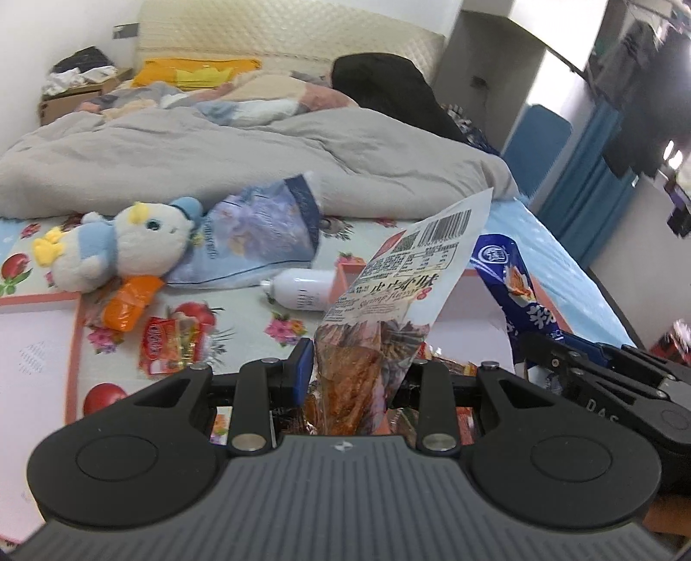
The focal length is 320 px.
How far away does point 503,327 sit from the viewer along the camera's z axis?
1.747 ft

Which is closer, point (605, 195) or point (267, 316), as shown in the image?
point (267, 316)

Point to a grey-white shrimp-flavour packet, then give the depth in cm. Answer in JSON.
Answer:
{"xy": [401, 293], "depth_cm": 13.2}

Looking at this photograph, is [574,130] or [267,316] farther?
[574,130]

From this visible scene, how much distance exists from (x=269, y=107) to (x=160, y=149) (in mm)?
413

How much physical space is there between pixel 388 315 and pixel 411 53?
6.769ft

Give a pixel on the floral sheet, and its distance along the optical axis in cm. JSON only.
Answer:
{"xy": [259, 319], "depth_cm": 43.9}

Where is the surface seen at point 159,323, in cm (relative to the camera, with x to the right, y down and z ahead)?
(-24.1, 6.8, 36.6)

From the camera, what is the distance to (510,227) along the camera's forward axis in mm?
866

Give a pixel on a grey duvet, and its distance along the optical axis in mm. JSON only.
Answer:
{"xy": [216, 164], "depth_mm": 572}

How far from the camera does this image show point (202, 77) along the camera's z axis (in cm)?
118.2

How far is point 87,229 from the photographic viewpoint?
1.142 ft

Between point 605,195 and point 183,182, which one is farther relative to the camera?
point 605,195

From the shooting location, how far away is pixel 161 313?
15.57 inches

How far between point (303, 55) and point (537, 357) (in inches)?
73.94

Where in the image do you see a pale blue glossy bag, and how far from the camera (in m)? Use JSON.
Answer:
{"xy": [259, 233], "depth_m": 0.473}

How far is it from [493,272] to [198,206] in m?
0.45

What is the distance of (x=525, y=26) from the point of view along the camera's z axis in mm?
1160

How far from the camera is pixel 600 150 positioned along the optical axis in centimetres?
168.4

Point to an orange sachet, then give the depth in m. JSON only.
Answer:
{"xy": [129, 302], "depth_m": 0.340}

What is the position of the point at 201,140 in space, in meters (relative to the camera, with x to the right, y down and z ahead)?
(-0.334, -0.301, 0.653)

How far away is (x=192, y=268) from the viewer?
42.7 centimetres
